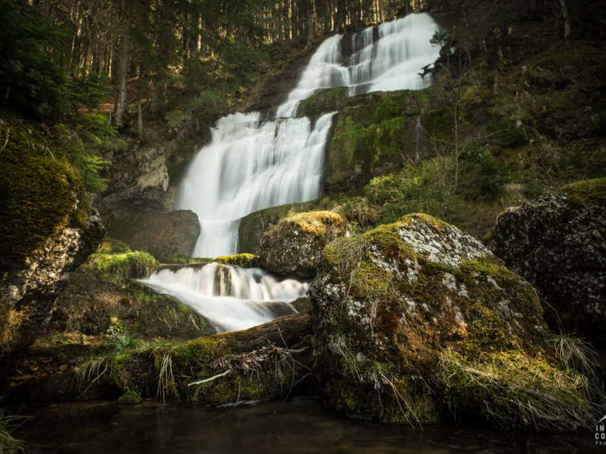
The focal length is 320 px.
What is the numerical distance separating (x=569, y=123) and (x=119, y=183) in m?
20.3

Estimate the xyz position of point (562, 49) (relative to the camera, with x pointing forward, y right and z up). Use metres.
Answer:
(13.57, 11.14, 7.62)

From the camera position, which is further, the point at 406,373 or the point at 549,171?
the point at 549,171

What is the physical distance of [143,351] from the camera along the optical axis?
13.7 feet

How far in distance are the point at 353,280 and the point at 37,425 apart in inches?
131

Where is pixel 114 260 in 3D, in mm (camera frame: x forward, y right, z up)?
(9493, -5533, -1001)

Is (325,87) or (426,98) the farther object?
(325,87)

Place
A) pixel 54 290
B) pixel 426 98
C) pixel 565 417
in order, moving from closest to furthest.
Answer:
pixel 565 417 → pixel 54 290 → pixel 426 98

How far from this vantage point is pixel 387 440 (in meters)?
2.51

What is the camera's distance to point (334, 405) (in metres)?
3.17

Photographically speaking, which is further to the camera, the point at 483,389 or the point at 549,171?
the point at 549,171

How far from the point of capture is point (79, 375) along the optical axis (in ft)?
13.4

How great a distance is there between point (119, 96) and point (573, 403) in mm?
24878

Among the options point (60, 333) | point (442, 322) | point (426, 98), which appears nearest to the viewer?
point (442, 322)

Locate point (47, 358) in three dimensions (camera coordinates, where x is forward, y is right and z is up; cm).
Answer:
(433, -341, -176)

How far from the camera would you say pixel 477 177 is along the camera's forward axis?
29.3ft

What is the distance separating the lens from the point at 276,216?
12.8 meters

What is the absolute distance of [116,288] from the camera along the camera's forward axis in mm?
7236

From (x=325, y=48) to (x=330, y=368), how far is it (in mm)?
32312

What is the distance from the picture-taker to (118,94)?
21744 millimetres

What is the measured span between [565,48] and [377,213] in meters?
12.2

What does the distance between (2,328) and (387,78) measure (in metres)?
23.9

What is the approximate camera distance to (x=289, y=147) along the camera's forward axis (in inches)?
673
